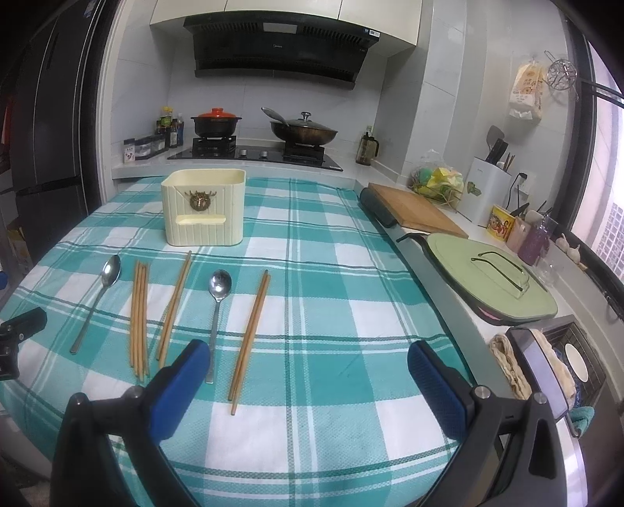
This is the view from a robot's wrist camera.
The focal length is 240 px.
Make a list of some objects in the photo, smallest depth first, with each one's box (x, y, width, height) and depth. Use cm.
wooden chopstick: [159, 251, 32, 117]; 27.1 cm
wooden chopstick: [230, 271, 40, 145]; 29.7 cm
metal spoon: [70, 255, 51, 100]; 30.1 cm
metal spoon: [206, 269, 26, 115]; 33.0 cm
green electric griddle: [419, 233, 139, 92]; 35.0 cm
cream utensil holder box: [161, 168, 85, 78]; 38.0 cm
wooden cutting board: [369, 183, 99, 55]; 56.8 cm
yellow paper cup: [487, 205, 28, 36]; 62.8 cm

